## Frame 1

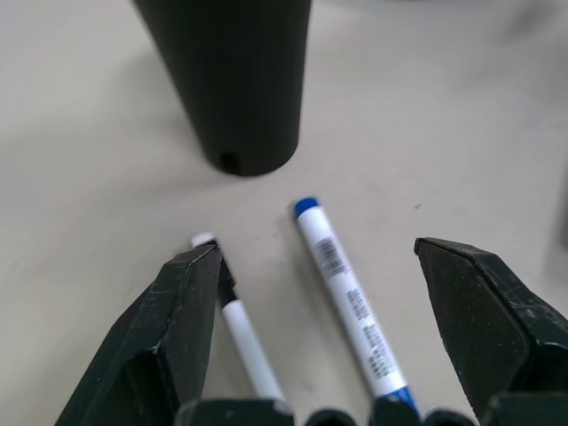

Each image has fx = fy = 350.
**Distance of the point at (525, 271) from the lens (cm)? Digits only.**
17.5

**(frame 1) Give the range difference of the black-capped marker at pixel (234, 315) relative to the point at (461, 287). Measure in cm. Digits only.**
8.3

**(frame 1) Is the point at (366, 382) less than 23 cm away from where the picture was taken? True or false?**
true

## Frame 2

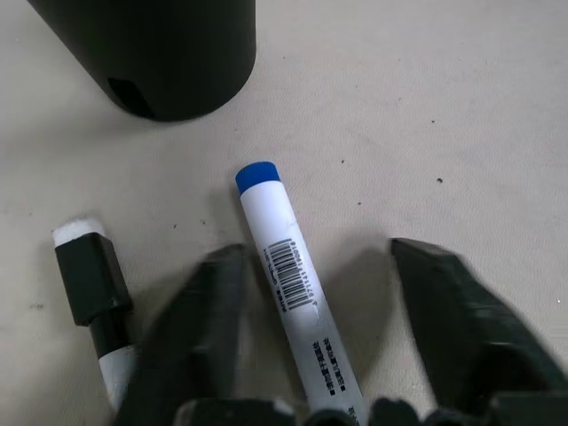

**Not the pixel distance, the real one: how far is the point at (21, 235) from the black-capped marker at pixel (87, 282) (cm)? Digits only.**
3.7

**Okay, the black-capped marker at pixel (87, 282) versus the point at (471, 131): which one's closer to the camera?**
black-capped marker at pixel (87, 282)

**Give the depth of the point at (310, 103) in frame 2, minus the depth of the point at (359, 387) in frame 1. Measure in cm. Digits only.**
-2.4

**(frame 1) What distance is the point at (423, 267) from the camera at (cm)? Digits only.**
10.4

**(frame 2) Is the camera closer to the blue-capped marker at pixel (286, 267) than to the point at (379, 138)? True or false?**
true

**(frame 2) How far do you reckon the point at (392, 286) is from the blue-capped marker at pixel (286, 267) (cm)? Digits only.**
3.5

